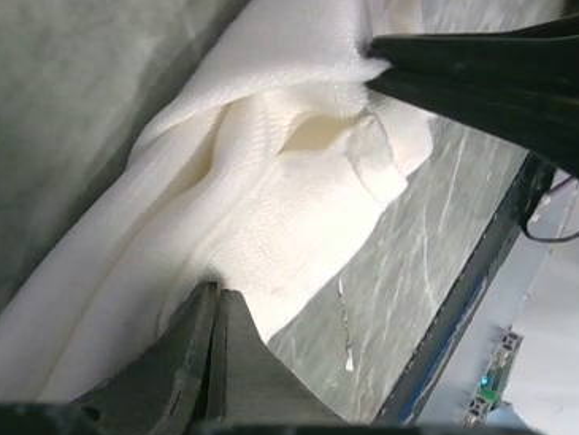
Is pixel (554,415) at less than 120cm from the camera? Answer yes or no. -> No.
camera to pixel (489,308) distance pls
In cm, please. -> About 65.2cm.
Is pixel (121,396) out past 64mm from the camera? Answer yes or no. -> Yes.
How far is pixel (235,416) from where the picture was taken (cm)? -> About 7.5cm.
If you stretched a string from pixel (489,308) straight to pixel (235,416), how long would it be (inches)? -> About 24.4in.
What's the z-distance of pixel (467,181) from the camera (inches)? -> About 14.6in.
